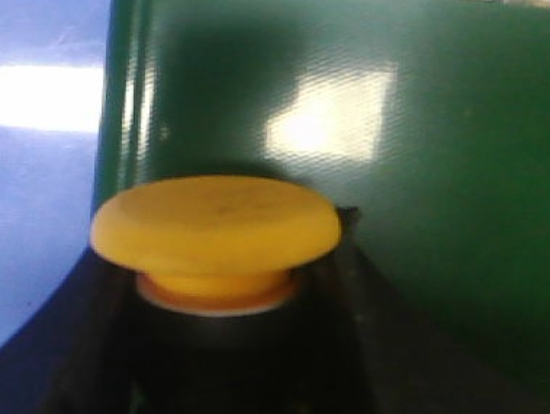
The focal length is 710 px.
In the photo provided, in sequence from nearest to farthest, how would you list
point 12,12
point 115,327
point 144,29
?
point 115,327 → point 144,29 → point 12,12

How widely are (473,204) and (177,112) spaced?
0.065m

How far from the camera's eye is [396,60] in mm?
150

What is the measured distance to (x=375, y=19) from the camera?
0.487ft

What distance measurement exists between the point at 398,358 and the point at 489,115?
81 millimetres

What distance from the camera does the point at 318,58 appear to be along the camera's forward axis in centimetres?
14.8

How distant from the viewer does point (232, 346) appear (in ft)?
0.352

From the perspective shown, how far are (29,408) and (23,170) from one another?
153 millimetres

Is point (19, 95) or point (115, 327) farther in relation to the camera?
point (19, 95)

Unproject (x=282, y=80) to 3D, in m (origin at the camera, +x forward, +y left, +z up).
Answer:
(0.148, -0.002, 0.026)

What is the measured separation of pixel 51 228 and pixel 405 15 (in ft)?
0.412

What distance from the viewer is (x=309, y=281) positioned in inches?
4.54

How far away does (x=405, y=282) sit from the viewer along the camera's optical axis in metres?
0.157

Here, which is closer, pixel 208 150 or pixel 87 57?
pixel 208 150

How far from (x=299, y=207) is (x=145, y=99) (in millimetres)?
46

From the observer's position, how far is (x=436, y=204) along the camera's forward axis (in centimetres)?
15.4

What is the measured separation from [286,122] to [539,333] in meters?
0.070

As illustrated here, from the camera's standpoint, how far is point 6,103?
8.21 inches

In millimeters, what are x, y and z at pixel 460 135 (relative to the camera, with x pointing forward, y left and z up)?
(153, -39, 15)

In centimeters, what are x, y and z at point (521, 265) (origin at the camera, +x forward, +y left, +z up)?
(15.8, -5.2, -1.2)

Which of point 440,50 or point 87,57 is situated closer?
point 440,50

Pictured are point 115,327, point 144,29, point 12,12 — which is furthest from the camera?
point 12,12

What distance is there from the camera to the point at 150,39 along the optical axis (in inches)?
5.69
